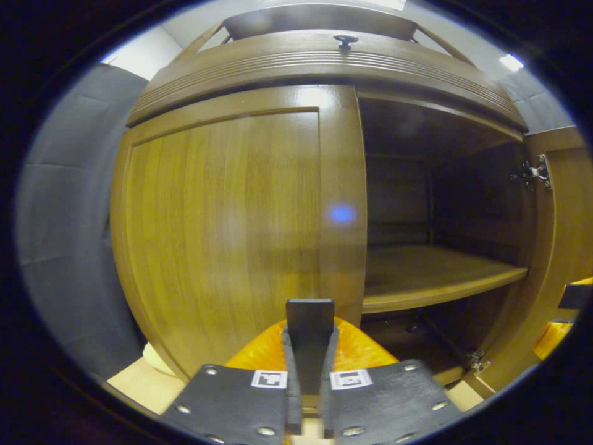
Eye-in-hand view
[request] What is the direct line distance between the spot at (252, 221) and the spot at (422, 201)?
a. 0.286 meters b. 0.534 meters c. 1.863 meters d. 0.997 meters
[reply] b
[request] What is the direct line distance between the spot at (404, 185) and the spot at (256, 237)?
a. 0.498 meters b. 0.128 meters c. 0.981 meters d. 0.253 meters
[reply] a
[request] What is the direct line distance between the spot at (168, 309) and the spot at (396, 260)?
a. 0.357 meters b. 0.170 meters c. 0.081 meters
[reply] a
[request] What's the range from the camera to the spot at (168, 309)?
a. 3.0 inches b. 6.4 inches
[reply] b
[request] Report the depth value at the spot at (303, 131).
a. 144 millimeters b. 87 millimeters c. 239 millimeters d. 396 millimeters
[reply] a
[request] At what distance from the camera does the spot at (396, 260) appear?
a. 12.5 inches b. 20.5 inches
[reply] a
